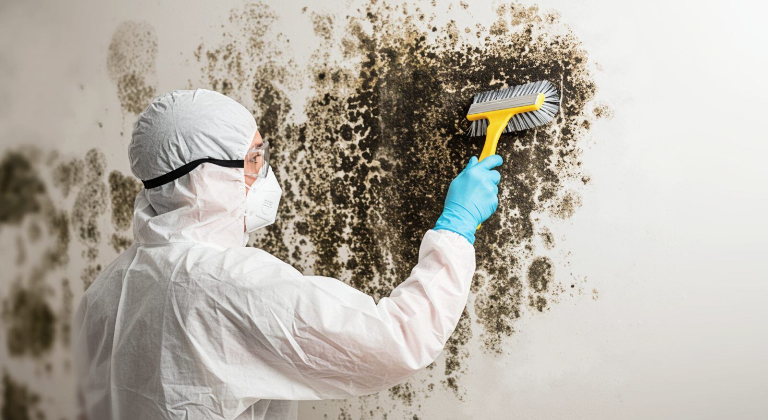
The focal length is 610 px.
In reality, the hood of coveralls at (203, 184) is 26 centimeters wide.
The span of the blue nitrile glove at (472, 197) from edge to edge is 9 centimeters.
